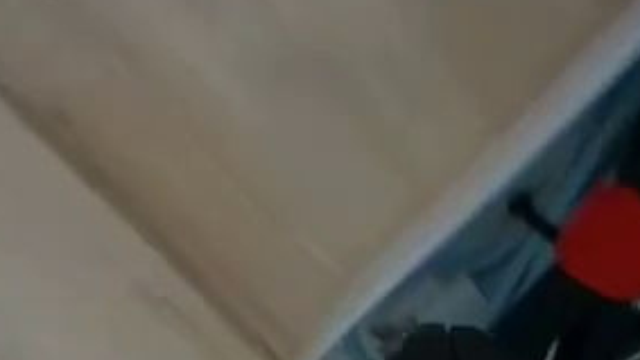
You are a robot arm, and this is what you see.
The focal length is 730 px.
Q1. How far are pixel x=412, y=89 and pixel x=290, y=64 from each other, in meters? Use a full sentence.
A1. The real-world distance between pixel x=412, y=89 and pixel x=290, y=64 is approximately 0.032 meters.

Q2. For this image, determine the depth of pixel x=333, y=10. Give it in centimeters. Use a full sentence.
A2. The distance between the lens and pixel x=333, y=10 is 18.6 centimeters.

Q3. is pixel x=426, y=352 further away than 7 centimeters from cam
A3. yes

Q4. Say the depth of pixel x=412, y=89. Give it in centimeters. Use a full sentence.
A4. The z-distance from the camera to pixel x=412, y=89 is 18.6 centimeters.

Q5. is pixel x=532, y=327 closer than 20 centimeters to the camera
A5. yes

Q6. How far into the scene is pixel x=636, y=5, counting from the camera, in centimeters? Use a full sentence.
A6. From the lens, pixel x=636, y=5 is about 17.1 centimeters away.

